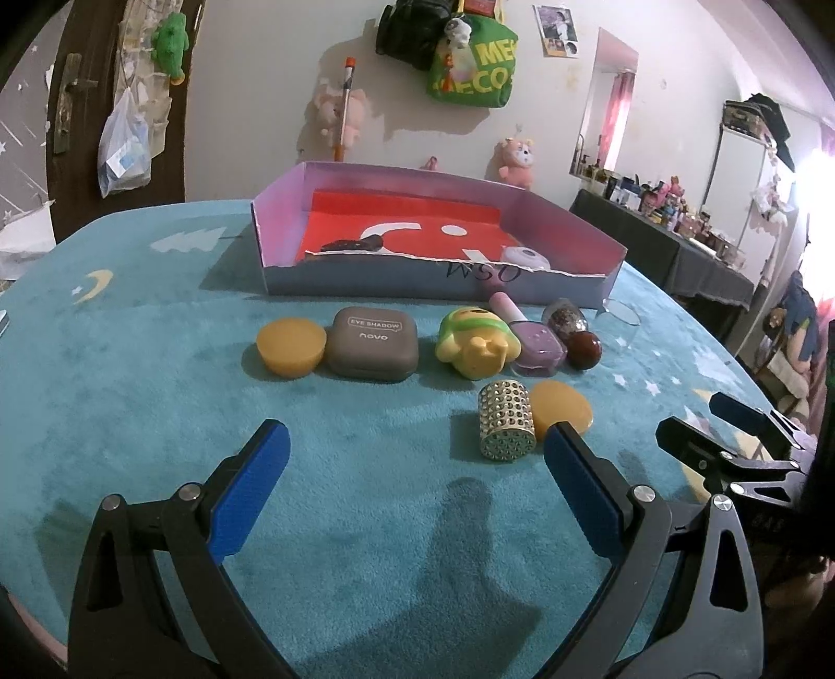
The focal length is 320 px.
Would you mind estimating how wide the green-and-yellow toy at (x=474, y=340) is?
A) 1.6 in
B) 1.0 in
A)

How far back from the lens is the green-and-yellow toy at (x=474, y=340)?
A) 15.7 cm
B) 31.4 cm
A)

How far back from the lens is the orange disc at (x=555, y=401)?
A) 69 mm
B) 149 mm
B)

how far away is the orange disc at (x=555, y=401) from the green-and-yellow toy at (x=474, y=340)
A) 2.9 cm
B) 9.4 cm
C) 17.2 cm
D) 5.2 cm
D)

